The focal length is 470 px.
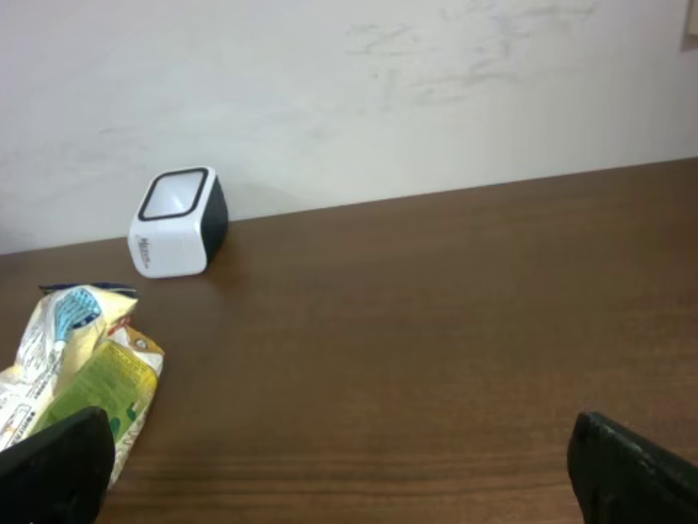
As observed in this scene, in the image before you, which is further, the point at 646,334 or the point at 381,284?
the point at 381,284

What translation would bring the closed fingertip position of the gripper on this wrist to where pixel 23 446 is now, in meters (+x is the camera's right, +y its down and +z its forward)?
(-0.049, -0.006, -0.023)

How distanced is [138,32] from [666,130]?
0.638 meters

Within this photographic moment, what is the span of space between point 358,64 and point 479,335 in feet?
1.150

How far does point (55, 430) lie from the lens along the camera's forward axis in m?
0.078

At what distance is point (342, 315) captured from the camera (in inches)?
16.61

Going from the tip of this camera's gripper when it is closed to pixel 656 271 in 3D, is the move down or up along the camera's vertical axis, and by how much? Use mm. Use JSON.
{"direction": "up", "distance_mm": 26}

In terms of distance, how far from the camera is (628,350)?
0.332 meters

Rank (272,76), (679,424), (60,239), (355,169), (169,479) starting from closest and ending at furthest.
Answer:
(679,424) < (169,479) < (272,76) < (355,169) < (60,239)

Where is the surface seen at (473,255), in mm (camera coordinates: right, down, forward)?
(123, -7, 472)

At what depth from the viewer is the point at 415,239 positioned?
20.56 inches

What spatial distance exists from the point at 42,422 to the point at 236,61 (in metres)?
0.435

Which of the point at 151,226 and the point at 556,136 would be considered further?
the point at 556,136

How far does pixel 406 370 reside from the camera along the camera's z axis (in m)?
0.349

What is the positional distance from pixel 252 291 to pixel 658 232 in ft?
1.315

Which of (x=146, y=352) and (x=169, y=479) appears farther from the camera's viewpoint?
(x=146, y=352)

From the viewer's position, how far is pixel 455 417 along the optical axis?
12.02 inches

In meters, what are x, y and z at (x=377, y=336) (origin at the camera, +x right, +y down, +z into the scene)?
(0.023, 0.061, 0.388)

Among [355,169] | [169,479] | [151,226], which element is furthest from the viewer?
[355,169]

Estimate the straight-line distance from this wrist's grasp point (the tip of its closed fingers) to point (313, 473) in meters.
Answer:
0.214

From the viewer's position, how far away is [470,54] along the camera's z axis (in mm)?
537

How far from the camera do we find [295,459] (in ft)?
0.973

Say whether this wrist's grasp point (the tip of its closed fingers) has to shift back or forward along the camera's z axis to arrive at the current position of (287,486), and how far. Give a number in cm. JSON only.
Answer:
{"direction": "forward", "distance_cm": 18.6}

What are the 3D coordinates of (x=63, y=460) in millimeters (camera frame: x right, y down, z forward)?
(-48, 33, 78)

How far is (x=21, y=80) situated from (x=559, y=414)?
687 mm

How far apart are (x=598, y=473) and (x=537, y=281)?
1.166 feet

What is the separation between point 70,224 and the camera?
67.4 cm
